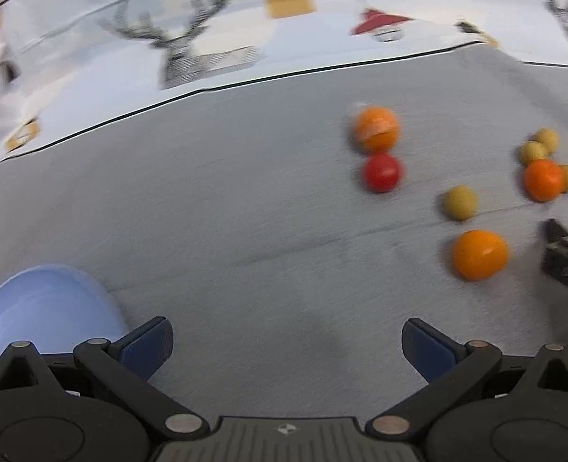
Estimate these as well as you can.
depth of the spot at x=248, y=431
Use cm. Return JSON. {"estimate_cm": 6}
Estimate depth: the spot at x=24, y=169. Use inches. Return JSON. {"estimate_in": 13}
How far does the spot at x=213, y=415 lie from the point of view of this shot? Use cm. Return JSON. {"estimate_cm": 20}
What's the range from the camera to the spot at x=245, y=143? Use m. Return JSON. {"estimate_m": 0.31}
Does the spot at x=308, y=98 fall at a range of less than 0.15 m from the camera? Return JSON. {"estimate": false}
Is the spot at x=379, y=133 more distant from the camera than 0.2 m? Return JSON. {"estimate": true}
